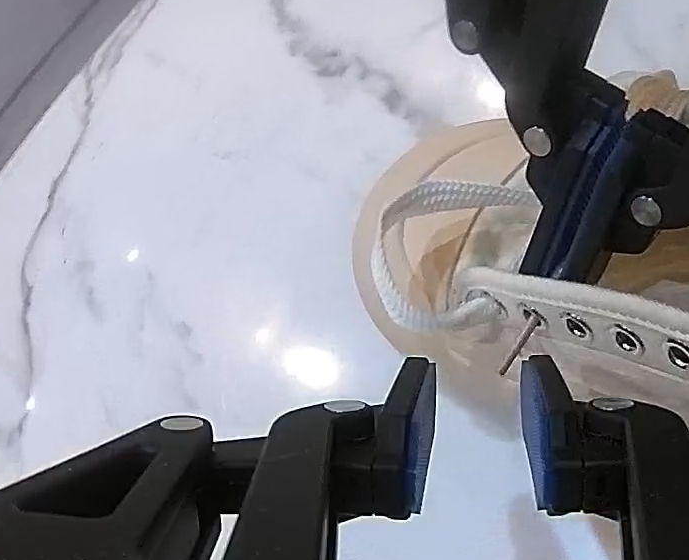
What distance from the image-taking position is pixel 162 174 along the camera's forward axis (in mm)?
374

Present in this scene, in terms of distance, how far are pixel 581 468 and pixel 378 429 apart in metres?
0.03

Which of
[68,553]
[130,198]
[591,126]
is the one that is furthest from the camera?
[130,198]

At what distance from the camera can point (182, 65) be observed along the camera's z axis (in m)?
0.42

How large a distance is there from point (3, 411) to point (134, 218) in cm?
12.0

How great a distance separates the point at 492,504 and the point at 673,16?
0.21 meters

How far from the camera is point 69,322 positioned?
1.160 feet

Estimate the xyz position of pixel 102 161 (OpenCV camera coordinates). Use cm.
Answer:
(-13.9, -6.3, 40.5)

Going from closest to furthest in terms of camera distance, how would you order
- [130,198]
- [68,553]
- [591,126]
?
[68,553]
[591,126]
[130,198]

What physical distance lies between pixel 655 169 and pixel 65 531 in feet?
0.36

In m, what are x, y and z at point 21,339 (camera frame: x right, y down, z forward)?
(-0.170, 0.034, 0.365)

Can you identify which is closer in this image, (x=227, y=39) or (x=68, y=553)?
(x=68, y=553)

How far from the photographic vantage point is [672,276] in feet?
0.59

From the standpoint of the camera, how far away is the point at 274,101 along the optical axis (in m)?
0.36

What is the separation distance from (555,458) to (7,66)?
149.7 centimetres

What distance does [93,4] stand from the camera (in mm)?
1420

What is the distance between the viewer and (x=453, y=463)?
0.776ft

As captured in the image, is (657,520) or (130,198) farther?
(130,198)

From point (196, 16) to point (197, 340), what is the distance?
0.749ft

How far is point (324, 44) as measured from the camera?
36.9cm

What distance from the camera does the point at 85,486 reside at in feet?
0.29

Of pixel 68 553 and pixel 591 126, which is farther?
pixel 591 126

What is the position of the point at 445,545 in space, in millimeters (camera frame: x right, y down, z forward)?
(29, 85, 226)
